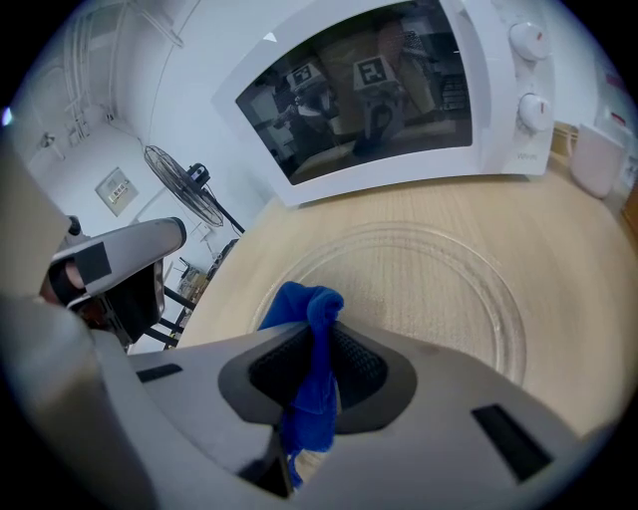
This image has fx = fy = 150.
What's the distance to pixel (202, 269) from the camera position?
207.7 cm
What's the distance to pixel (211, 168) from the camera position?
124.3 cm
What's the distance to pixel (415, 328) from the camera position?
9.4 cm
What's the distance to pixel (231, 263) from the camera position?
30.2 cm
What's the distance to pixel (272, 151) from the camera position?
20.9 cm
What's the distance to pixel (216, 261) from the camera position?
219.4 cm
